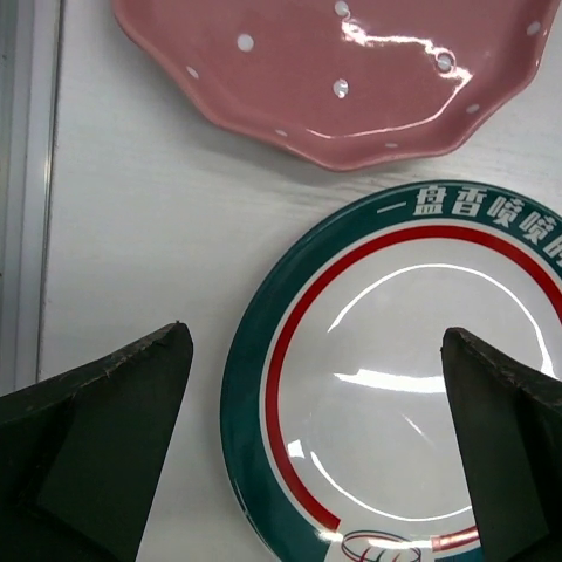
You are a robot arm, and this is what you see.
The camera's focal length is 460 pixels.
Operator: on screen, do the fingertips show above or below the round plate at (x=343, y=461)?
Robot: above
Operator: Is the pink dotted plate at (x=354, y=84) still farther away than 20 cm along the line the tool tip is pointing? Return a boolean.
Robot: false
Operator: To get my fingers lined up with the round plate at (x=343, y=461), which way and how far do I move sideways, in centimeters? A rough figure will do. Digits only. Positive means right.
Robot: +1
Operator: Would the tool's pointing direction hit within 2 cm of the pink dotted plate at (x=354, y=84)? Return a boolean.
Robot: false
